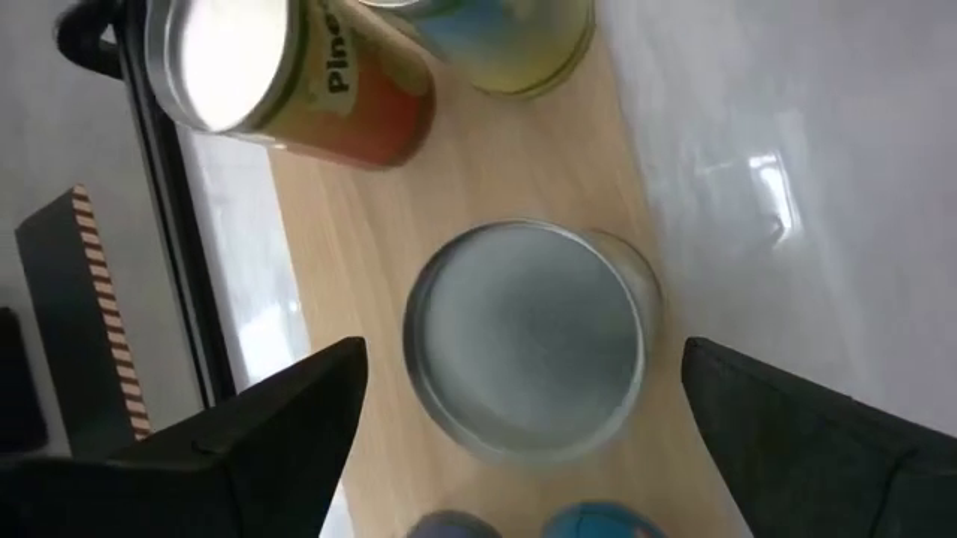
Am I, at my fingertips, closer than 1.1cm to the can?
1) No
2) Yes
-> 1)
